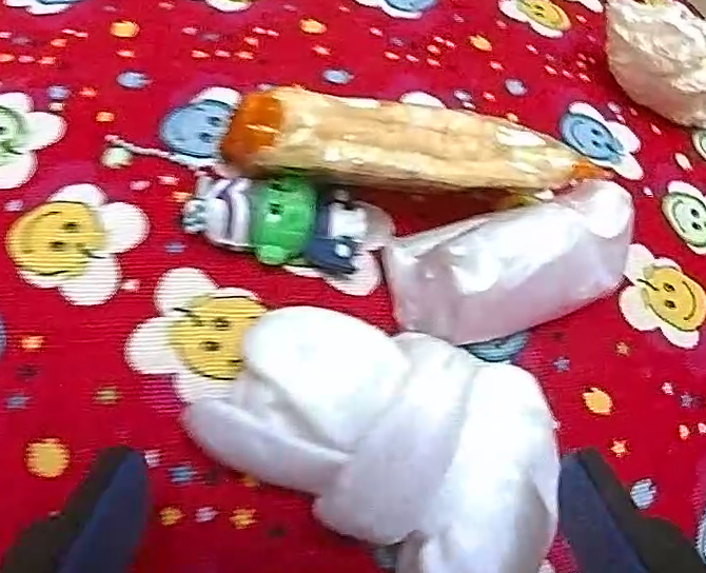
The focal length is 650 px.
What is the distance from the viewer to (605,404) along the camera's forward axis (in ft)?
0.57

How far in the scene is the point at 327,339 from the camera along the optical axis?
0.13 m

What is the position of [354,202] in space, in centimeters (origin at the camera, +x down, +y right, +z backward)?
(-2.5, 0.0, -19.3)

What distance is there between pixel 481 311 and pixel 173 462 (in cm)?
8.2

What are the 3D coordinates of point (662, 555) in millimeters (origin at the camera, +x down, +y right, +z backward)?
(38, 43, -78)

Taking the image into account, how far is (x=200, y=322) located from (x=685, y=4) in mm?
353

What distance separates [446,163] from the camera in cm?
16.6

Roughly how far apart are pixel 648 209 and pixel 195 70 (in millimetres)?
171

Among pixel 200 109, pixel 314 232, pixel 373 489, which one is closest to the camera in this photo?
pixel 373 489

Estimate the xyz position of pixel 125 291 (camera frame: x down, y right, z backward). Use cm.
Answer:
(0.1, -6.0, -16.4)

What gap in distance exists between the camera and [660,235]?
0.21m

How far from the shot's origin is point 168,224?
0.580ft

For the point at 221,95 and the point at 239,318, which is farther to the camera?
the point at 221,95

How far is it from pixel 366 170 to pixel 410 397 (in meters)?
0.07

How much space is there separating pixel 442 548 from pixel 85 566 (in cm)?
6.5

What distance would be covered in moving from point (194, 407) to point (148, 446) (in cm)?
2.4

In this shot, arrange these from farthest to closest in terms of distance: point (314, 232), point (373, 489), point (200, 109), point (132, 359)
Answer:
point (200, 109)
point (314, 232)
point (132, 359)
point (373, 489)

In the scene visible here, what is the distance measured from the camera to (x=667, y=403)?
17.7cm

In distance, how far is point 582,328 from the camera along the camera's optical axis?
18.6 cm

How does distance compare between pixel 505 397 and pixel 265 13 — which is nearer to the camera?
pixel 505 397

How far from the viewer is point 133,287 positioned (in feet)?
0.54

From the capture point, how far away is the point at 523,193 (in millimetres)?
190
